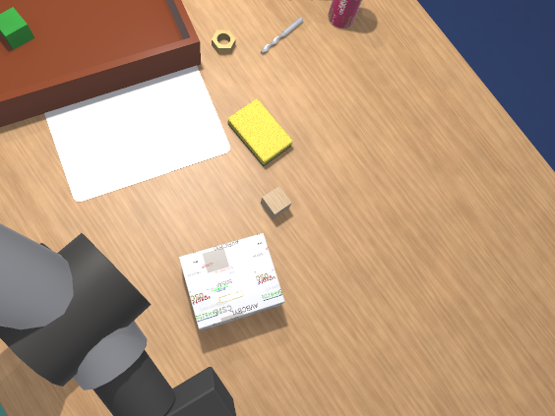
Operator: Please tell me the depth of the block @ (276, 203) as seen from the camera.
Robot: 904 mm.
Operator: Is the gap between the camera and the cube @ (13, 28) smaller than 1800 mm?
Robot: Yes.
Operator: Measure the straight-line distance from the nut @ (226, 36) to the block @ (276, 203).
Robot: 341 mm.
